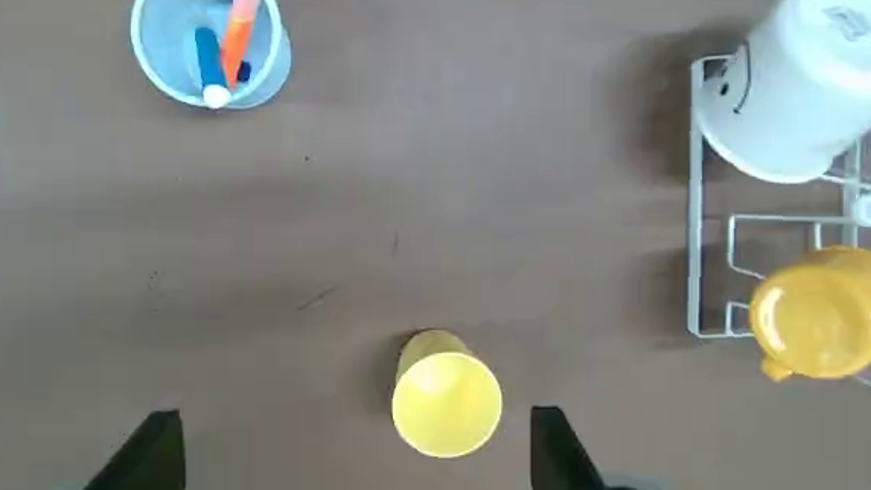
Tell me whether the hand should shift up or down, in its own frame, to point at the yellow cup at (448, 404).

Move the gripper down.

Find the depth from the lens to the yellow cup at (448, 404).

It's 42.4 centimetres away.

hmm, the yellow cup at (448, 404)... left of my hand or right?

Pretty sure it's right.

